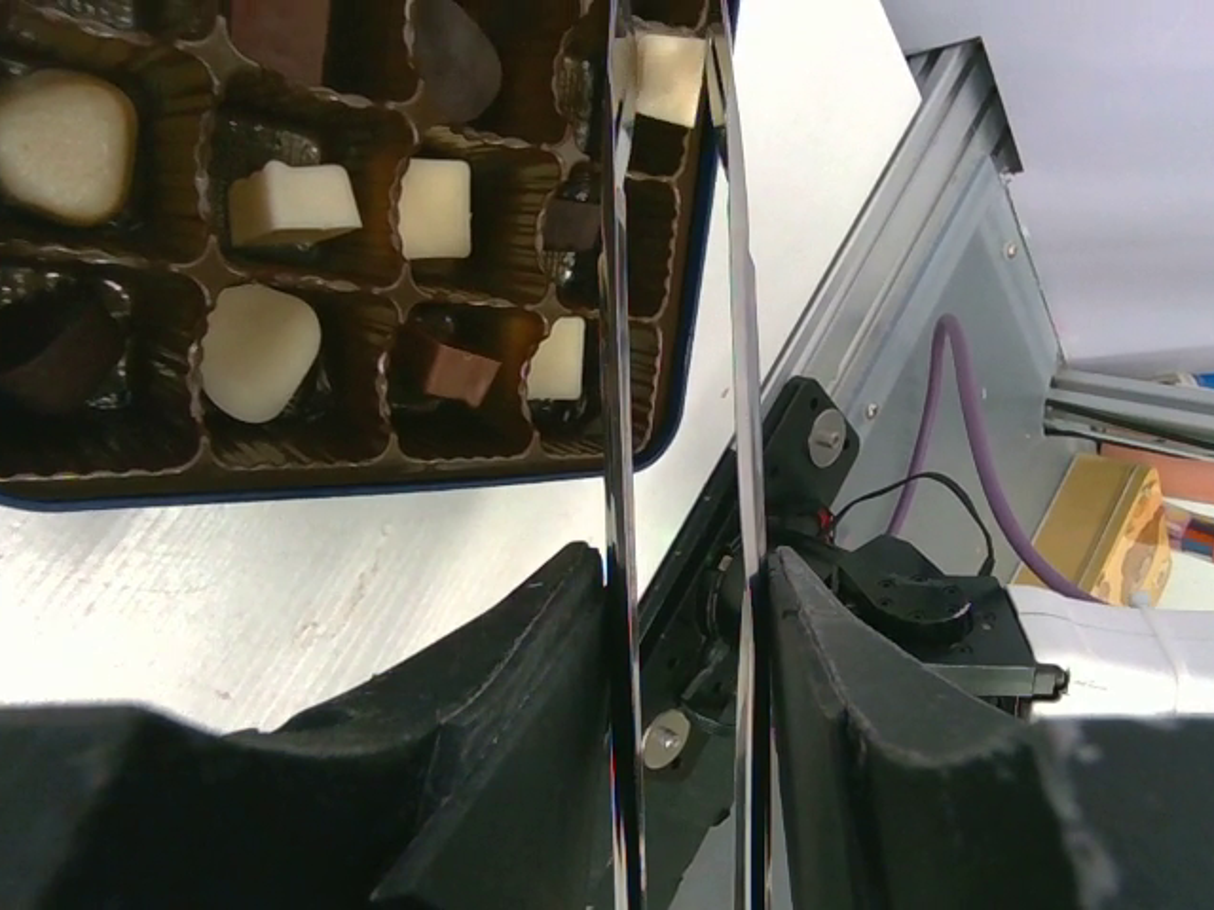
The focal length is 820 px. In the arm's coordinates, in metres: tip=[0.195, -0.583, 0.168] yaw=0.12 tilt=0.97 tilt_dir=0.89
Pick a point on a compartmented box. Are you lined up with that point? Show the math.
Compartmented box: pixel (114, 389)
Going straight down, the gripper lands at: (427, 460)
Error right in the image ~ -0.057 m
Error up in the image ~ 0.021 m
Image right, in the arm's axes = (cos(yaw), sin(yaw)) = (cos(0.12), sin(0.12)) = (0.993, 0.120)
Image up, in the arm's axes = (-sin(yaw), cos(yaw)) = (-0.120, 0.993)
Move = error right * image right + error up * image up = -0.057 * (0.993, 0.120) + 0.021 * (-0.120, 0.993) = (-0.059, 0.014) m
Target = tip + move = (0.195, -0.583) + (-0.059, 0.014) = (0.136, -0.569) m
Length of the move = sqrt((-0.059)**2 + 0.014**2) = 0.061 m
Lined up (within 0.02 m)? 0.061 >= 0.02, so no
